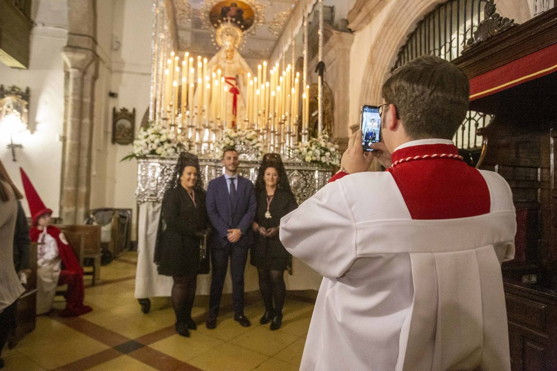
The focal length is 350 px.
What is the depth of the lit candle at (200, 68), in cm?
461.3
